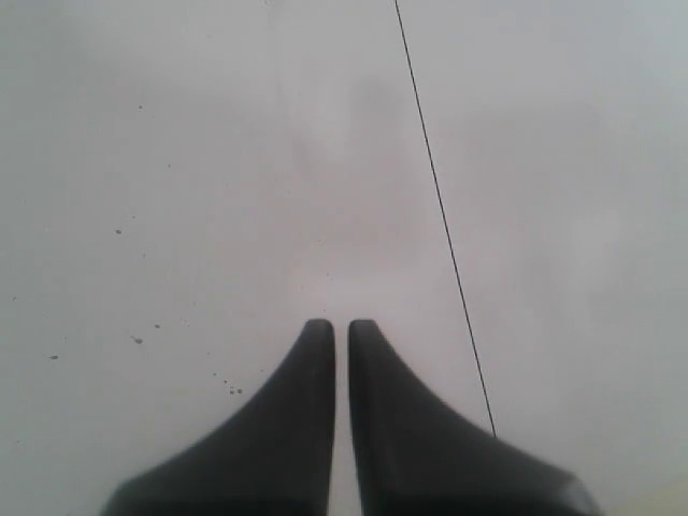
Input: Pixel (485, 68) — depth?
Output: Approx. 82.8 cm
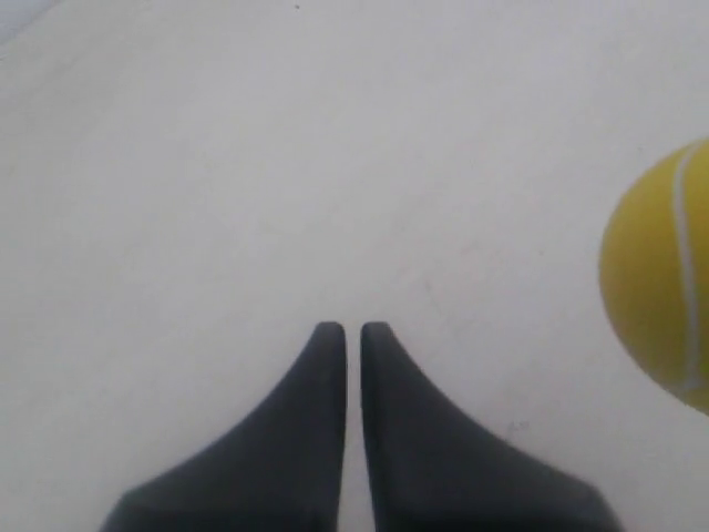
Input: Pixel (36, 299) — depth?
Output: Approx. 27.5 cm
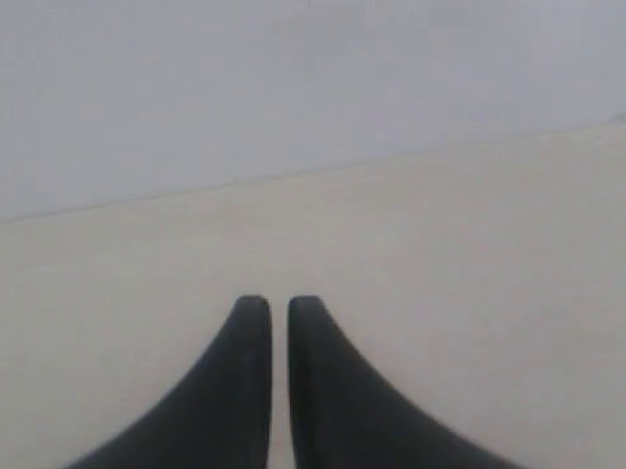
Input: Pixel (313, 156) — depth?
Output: Approx. 68.5 cm
